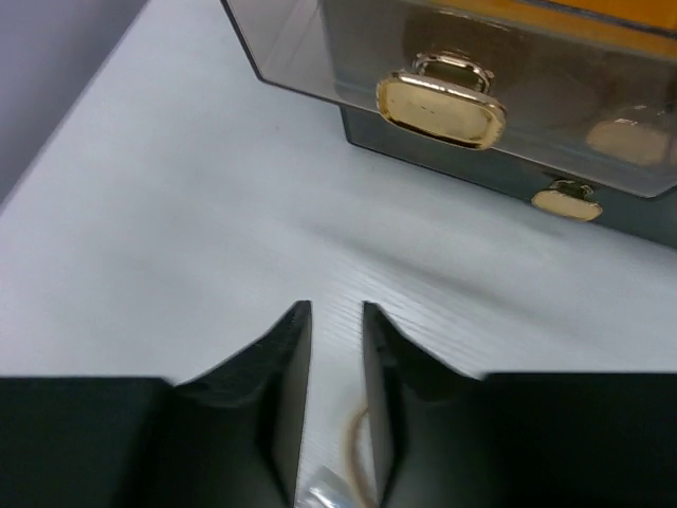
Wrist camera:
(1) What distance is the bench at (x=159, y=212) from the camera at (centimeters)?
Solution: Roughly 35.0 cm.
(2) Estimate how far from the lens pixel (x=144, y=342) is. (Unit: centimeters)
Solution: Roughly 32.2 cm.
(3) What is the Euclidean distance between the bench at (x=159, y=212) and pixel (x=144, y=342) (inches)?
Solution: Roughly 4.2 in.
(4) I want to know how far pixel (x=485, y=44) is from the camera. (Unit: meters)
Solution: Roughly 0.189 m.
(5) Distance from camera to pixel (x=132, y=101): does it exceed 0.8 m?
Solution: Nope.
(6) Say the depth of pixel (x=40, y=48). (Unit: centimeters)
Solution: Roughly 39.3 cm.
